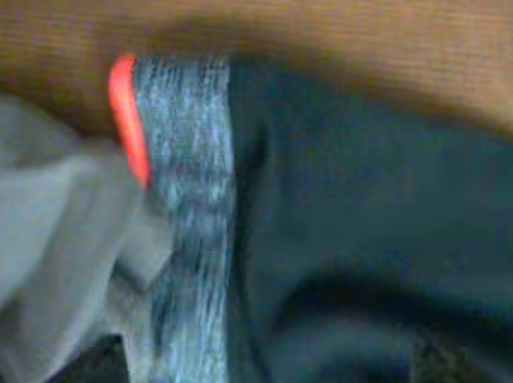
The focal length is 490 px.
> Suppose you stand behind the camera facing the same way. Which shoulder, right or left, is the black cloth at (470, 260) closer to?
Right
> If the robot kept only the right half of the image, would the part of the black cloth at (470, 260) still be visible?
Yes
